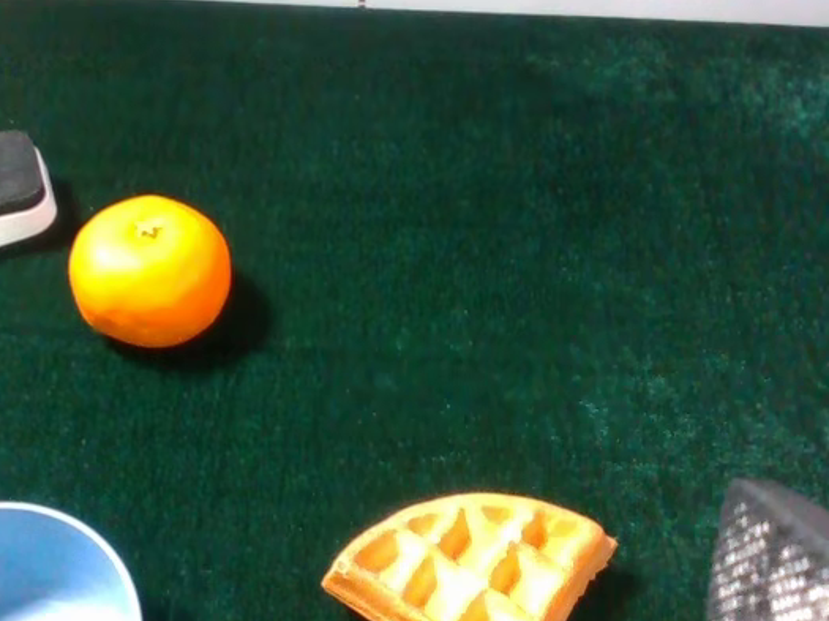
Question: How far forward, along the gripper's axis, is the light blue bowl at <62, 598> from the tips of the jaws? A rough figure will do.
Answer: around 21 centimeters

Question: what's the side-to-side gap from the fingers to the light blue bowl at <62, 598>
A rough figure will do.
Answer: left: 11 centimeters

